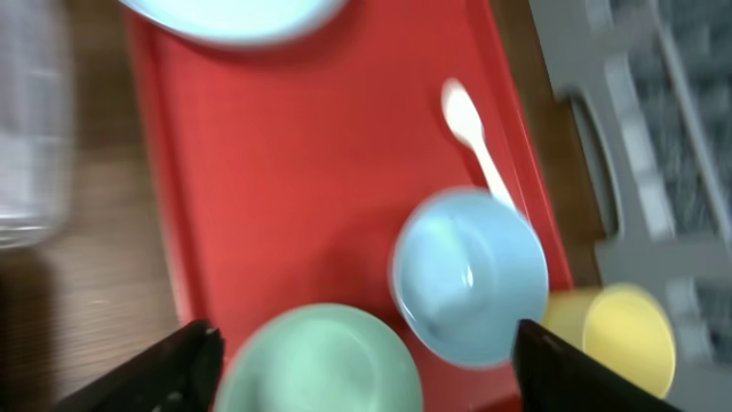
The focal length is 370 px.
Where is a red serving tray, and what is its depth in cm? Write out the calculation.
Position in the image: (303, 144)
Edges: (166, 235), (537, 168)
Span in pixels = √((537 − 166)² + (235 − 168)²) = 377 px
Actual span ≈ 30.1 cm
Depth = focal length × actual span / span in pixels = 370 × 30.1 / 377 = 29.5 cm
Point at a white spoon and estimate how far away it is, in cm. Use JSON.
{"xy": [461, 115], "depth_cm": 32.1}
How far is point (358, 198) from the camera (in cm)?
29.3
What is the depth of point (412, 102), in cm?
32.2
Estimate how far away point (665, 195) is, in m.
0.29
